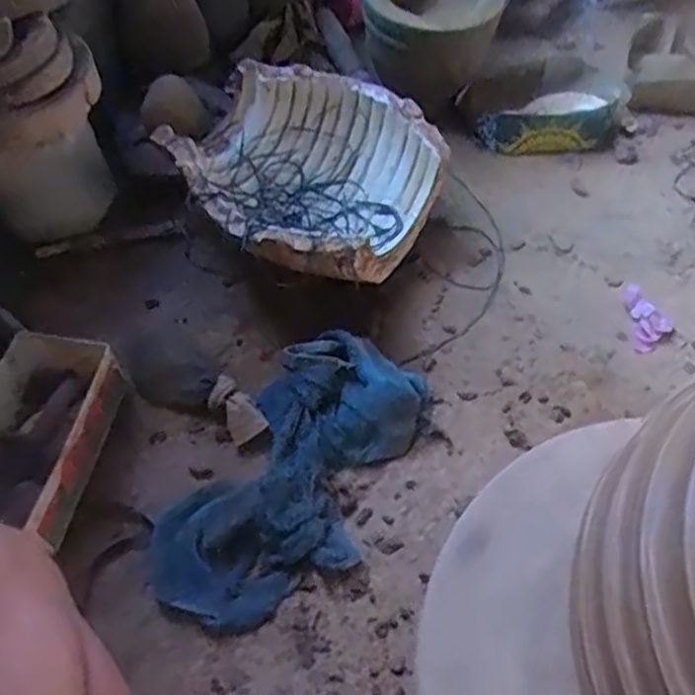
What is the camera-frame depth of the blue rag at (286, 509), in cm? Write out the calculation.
Edges: (392, 362), (198, 619)
Actual size across the view ≈ 37.6 cm
Size in pixels = √((392 − 198)² + (619 − 362)²) = 322 px
Focal length ≈ 710 px
Distance from the camera = focal length × actual size / size in pixels = 710 × 37.6 / 322 = 82.9 cm
